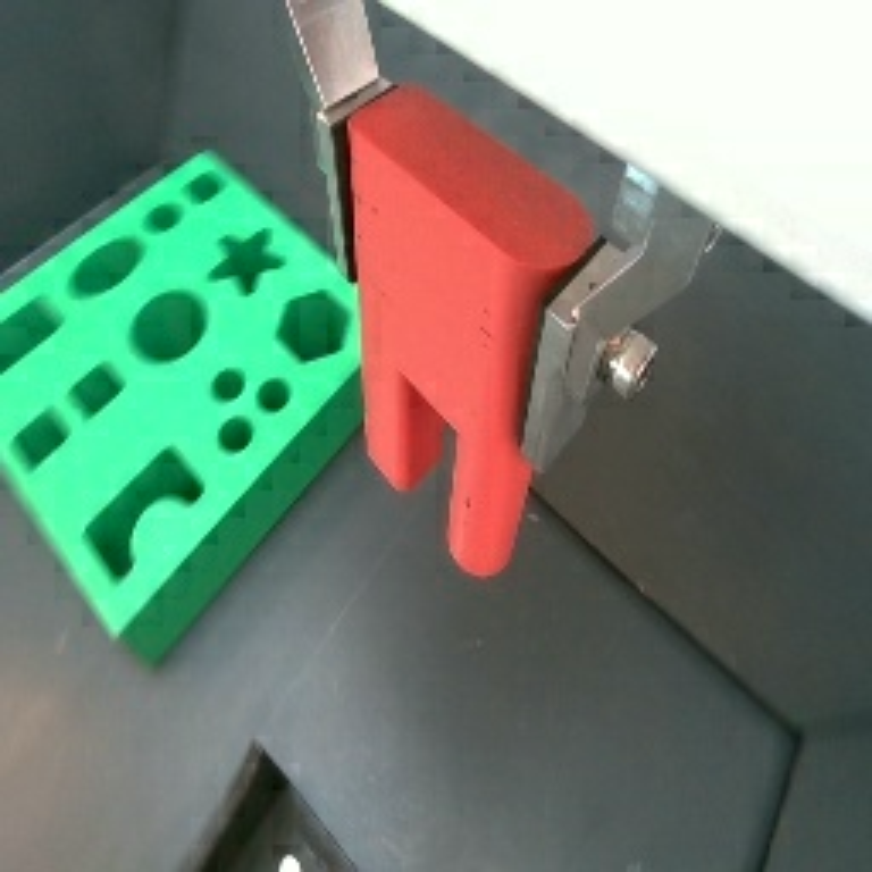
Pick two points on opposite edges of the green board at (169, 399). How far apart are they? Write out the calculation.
Physical span ≈ 23.4 cm
Edges: (31, 275), (287, 505)
Span in pixels = √((287 − 31)² + (505 − 275)²) = 344 px
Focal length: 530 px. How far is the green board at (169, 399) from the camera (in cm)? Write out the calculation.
Depth = focal length × physical span / span in pixels = 530 × 23.4 / 344 = 36.1 cm
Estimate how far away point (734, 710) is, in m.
0.322
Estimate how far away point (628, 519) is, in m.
0.345
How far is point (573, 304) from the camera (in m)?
0.103
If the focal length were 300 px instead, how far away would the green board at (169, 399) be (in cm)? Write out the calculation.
Depth = focal length × physical span / span in pixels = 300 × 23.4 / 344 = 20.4 cm
